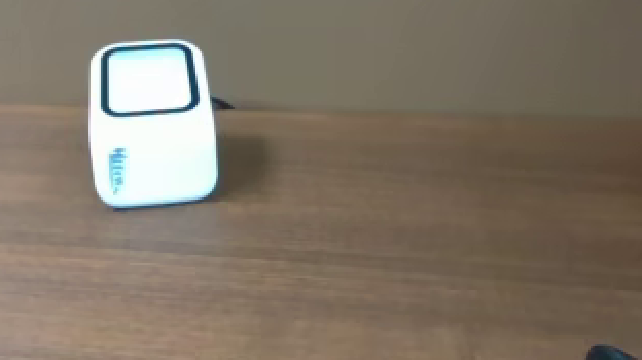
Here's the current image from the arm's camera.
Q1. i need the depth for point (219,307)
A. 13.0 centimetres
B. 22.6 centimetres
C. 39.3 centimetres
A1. C

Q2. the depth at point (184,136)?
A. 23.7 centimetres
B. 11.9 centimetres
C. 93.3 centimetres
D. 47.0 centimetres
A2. D

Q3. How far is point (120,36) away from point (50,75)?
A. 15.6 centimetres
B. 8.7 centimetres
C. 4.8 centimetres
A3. B

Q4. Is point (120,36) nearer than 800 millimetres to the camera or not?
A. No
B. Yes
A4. B

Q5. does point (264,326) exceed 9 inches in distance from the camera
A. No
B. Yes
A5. B

